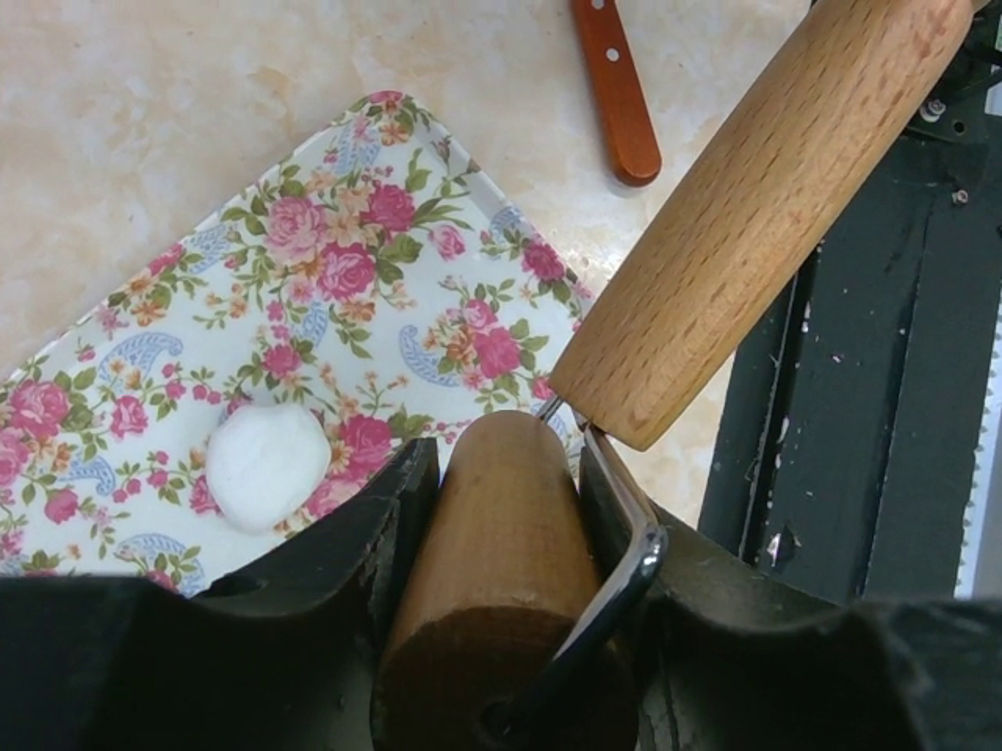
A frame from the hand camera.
Towing the rolling pin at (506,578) and the white dough away from the lens together, is the rolling pin the trailing one? yes
From the middle of the image, which direction, left or right, should a sideways sweep go so that it reaches the border having never met the wooden roller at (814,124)? left
If a reach ended at the rolling pin instead of the wooden roller, which way must the arm go to fix it, left or right? right
Dragging both straight at the camera, does the white dough reach it before the wooden roller? no
To push the white dough away from the rolling pin, should I put my hand on the left or right side of the white dough, as seen from the camera? right
To bring the white dough to the middle of the view, should the image content be dragged right or left? right
